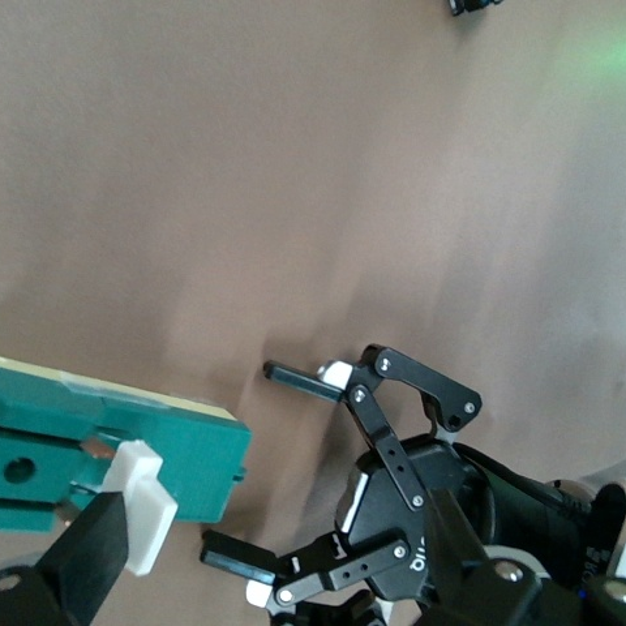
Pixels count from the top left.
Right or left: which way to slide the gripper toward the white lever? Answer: left
